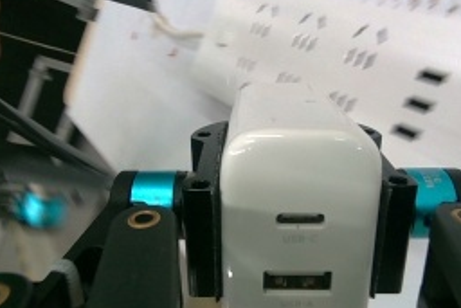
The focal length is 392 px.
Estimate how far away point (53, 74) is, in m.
1.647
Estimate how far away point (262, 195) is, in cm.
7.4
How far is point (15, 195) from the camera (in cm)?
16.1
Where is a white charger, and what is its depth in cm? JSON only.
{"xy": [301, 243], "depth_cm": 7.7}
